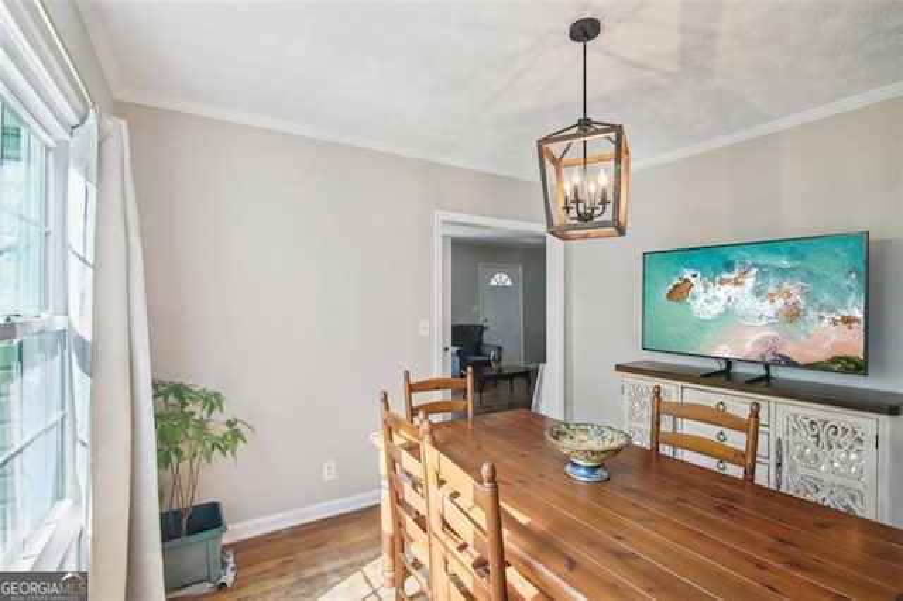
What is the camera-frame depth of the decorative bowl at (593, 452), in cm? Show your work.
Edge pixels: (547, 438), (631, 438)
True span across the line of sight ≈ 28.6 cm
Span in the image = 631 - 547 = 84 px
Focal length ≈ 430 px
Distance from the camera = focal length · true span / span in the image = 430 · 28.6 / 84 = 146.4 cm
